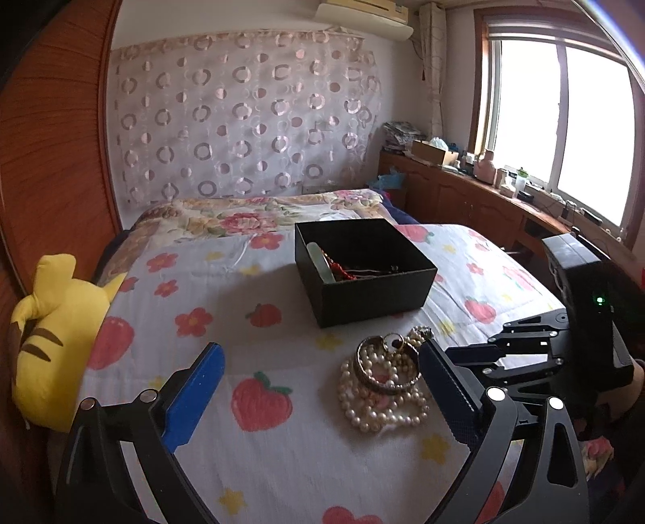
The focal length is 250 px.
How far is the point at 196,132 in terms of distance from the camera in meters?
1.534

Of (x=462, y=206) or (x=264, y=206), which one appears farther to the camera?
(x=462, y=206)

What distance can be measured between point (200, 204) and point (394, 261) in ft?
3.961

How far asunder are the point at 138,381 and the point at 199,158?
78.51 inches

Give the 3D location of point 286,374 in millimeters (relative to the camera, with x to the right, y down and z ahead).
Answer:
(-30, 85, 196)

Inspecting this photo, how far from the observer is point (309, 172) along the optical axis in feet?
6.759

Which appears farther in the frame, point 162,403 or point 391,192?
point 391,192

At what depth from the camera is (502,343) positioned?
6.76 inches

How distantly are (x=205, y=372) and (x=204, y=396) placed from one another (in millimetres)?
10

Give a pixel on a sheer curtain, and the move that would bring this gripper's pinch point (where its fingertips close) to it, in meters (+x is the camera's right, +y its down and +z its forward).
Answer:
[241,117], offset (-0.633, -1.271, 1.469)

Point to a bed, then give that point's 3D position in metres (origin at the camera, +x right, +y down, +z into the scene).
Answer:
[258, 217], at (-0.307, -0.271, 1.145)

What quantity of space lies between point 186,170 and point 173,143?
263 millimetres

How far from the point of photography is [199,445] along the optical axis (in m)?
0.133

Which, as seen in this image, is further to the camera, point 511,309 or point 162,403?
point 511,309

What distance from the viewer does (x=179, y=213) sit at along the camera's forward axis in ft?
3.458

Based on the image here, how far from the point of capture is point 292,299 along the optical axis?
0.276 meters

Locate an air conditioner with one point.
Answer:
(363,15)

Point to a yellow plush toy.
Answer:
(53, 338)

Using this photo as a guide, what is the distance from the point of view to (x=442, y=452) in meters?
0.136

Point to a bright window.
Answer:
(564, 120)

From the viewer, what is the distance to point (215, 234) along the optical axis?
961 millimetres

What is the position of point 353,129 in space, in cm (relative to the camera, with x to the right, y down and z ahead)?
(27.6, -127.3, 191.3)
